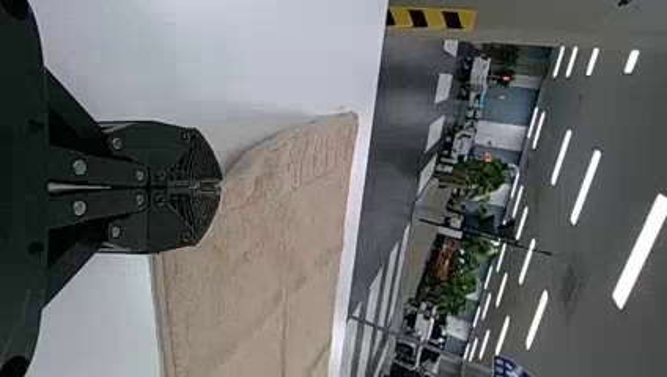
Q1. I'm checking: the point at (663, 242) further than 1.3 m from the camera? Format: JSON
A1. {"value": true}

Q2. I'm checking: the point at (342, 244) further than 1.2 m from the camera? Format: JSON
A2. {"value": false}

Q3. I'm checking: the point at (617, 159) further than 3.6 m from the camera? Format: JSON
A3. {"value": true}

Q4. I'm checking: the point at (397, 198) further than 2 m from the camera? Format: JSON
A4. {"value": true}

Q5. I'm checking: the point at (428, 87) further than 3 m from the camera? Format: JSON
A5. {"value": true}

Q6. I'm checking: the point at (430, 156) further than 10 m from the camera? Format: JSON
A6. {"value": false}

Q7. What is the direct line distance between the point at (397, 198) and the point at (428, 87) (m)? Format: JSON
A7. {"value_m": 1.95}

